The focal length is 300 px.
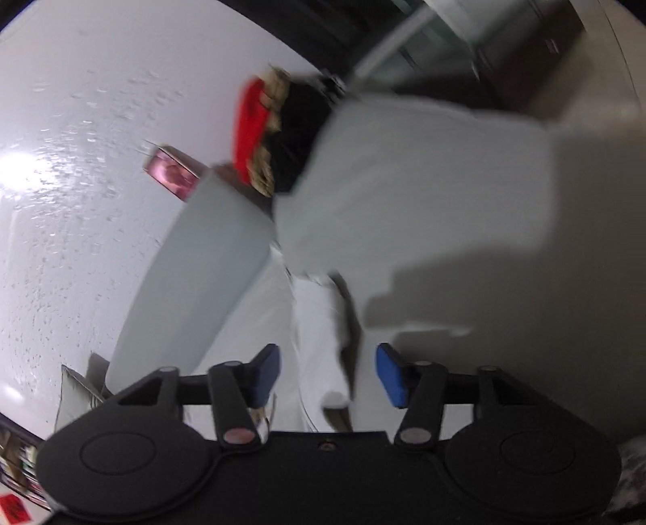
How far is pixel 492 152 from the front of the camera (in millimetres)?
156

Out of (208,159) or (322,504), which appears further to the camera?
(208,159)

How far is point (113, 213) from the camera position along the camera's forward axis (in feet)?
2.163

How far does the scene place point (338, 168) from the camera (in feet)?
1.071

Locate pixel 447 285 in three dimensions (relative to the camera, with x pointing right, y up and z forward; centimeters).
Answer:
(6.2, -0.4, 15.2)

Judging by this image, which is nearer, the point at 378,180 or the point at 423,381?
the point at 423,381

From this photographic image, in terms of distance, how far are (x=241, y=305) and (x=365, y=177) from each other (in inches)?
17.23

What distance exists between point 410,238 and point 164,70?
74.4 cm

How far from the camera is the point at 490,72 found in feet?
1.030

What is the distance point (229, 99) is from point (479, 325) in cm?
72.6

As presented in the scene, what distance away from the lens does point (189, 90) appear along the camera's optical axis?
0.565 meters

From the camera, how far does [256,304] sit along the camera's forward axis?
0.548 metres

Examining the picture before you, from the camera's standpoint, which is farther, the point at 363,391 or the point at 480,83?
the point at 480,83

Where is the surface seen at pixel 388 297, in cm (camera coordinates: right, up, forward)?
(3.7, -1.2, 18.8)

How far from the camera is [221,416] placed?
2.46 inches

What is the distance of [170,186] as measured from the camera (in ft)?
2.152

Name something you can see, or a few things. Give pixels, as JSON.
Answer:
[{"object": "white sleeve", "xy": [323, 335]}]

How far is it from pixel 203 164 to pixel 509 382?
2.504 ft
